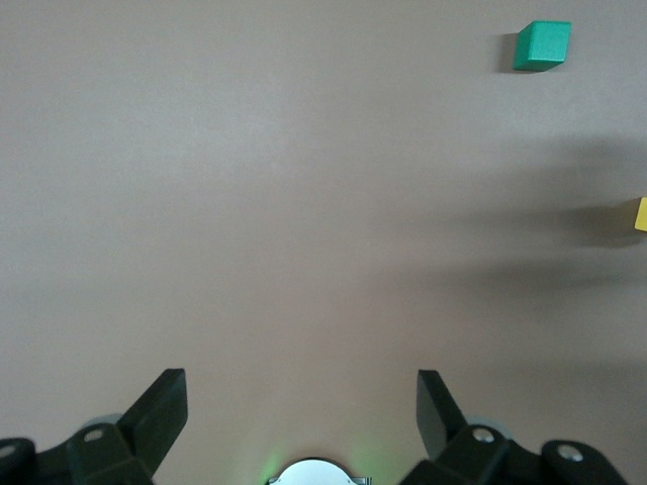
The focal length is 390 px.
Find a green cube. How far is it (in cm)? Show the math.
Location: (542, 42)
Edges: (540, 71), (543, 21)
Span in the image = √((543 − 540)² + (71 − 21)²) = 50 px
Physical span ≈ 6.4 cm
Depth = focal length × physical span ÷ span in the image = 390 × 6.4 ÷ 50 = 49.9 cm
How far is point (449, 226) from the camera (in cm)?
61.8
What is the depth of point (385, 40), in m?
0.569
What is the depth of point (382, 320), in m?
0.655
